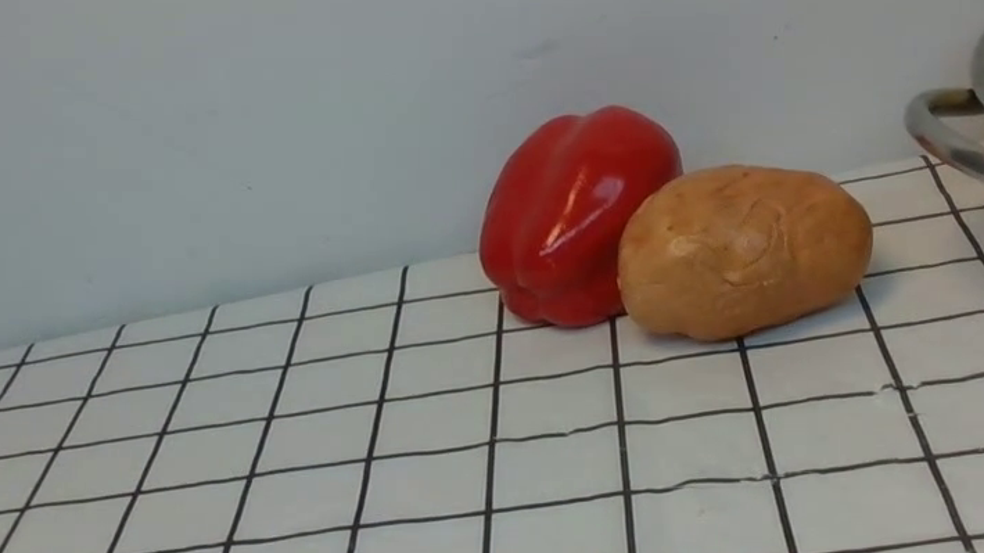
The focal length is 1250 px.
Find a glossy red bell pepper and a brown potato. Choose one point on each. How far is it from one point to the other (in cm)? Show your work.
Glossy red bell pepper: pixel (578, 212), depth: about 48.1 cm
Brown potato: pixel (744, 248), depth: about 44.2 cm
Difference across the image: about 5.6 cm
Depth difference = 48.1 - 44.2 = 3.9 cm
Straight-line distance = sqrt(difference across the image^2 + depth difference^2) = sqrt(5.6^2 + 3.9^2) = 6.8 cm
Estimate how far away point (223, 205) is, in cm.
59.0
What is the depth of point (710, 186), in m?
0.456
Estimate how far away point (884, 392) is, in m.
0.425
